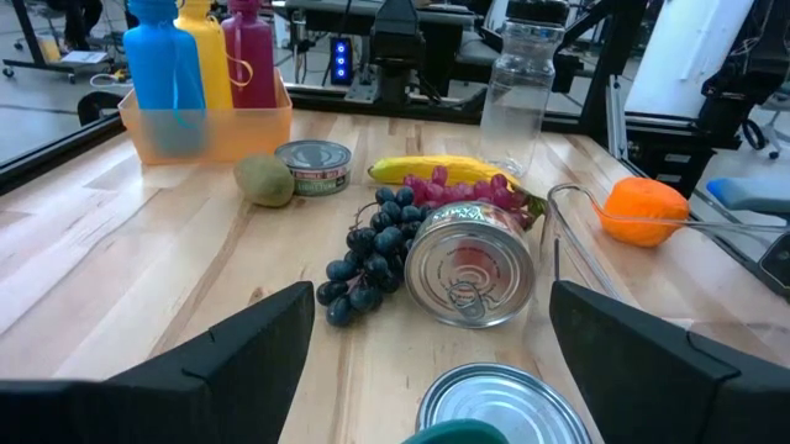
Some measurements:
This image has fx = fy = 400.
Let's figure out how wide the tin near <470, 265> is. Roughly is fine.
3 inches
I need the actual distance from the banana near <467, 170> to the blue bottle near <161, 47>, not the on-screen one. Roughly is fine.
14 inches
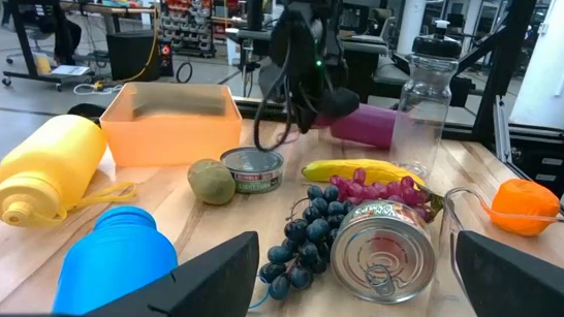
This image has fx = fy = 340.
Let's figure out how wide the kiwi is. Roughly is fine.
2 inches
I need the actual distance from the kiwi near <210, 177> to the orange bin near <168, 135>, not the on-screen one. Roughly is fine.
5 inches
